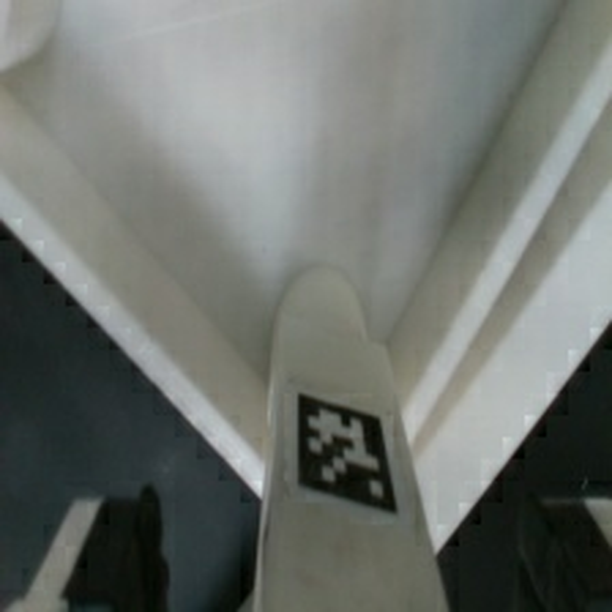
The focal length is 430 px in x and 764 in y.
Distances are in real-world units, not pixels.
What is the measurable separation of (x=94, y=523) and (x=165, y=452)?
8.8cm

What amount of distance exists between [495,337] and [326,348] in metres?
0.050

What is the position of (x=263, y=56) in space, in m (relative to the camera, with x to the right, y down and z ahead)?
(-0.014, -0.042, 0.132)

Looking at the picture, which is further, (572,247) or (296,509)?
(572,247)

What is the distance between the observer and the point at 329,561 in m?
0.070

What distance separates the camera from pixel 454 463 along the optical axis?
0.133 m

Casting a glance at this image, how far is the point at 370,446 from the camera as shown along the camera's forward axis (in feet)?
0.318

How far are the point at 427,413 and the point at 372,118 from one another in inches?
2.16

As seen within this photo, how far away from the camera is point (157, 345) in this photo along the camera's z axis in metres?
0.123

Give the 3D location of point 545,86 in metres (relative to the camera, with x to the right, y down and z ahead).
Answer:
(0.070, -0.036, 0.129)

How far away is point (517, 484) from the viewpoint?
170mm

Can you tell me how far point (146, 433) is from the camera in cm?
16.1

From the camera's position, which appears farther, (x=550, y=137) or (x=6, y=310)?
(x=6, y=310)

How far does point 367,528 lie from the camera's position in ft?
0.268

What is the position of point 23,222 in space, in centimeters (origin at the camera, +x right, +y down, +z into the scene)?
(-7.6, -1.2, 11.5)

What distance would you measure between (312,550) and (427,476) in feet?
0.256

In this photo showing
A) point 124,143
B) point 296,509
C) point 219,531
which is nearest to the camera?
point 296,509

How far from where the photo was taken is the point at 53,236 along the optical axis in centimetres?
11.6

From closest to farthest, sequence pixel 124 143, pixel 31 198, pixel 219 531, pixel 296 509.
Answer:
1. pixel 296 509
2. pixel 31 198
3. pixel 124 143
4. pixel 219 531

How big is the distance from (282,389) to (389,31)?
7.1cm

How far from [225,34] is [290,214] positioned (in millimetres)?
37

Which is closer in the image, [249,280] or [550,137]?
[550,137]

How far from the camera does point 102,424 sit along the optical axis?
15.9 centimetres
